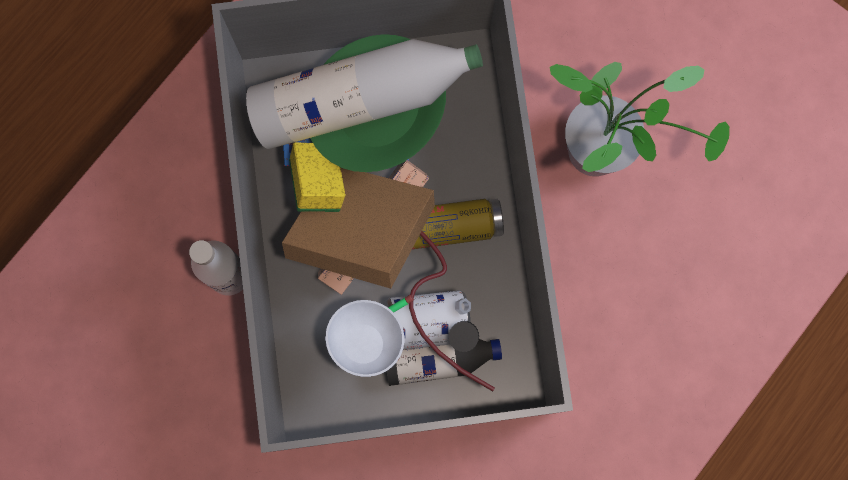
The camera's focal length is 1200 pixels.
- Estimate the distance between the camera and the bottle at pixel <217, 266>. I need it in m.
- 1.60 m
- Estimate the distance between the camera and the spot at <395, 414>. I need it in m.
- 1.74 m
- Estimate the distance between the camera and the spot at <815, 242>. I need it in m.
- 1.79 m
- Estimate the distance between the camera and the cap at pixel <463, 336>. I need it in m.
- 1.63 m
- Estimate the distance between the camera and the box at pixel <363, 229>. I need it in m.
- 1.61 m
